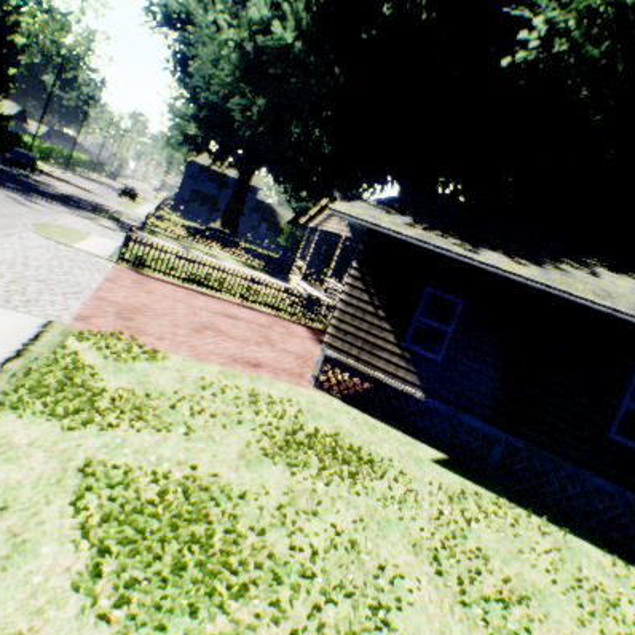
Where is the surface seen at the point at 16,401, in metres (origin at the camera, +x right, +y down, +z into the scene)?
(-4.07, 1.13, 7.79)

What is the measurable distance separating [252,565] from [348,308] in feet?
26.6

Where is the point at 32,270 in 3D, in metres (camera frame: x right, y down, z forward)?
(-7.56, -1.33, 15.04)

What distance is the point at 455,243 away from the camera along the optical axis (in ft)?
37.4

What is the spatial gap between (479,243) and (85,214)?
28478 mm

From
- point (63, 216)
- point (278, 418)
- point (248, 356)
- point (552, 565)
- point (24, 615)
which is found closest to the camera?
point (24, 615)

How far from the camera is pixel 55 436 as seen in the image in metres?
7.22

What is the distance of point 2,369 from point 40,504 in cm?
336

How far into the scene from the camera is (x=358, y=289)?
1321 centimetres

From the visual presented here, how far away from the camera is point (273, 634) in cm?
505

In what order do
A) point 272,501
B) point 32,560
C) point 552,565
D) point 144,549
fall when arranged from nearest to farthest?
point 32,560
point 144,549
point 272,501
point 552,565

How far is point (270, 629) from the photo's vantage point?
5.09 m

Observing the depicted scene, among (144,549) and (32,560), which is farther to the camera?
(144,549)

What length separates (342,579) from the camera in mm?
6045

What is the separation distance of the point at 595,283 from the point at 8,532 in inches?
427

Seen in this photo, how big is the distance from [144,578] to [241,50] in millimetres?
20863

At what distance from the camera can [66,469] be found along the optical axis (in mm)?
6574

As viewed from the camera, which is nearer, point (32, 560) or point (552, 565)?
point (32, 560)

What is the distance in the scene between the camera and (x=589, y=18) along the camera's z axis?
35.5ft

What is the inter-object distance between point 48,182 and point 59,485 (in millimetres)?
47875

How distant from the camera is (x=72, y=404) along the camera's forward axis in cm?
826

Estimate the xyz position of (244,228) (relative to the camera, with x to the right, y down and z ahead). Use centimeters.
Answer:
(-1003, -1317, 7649)
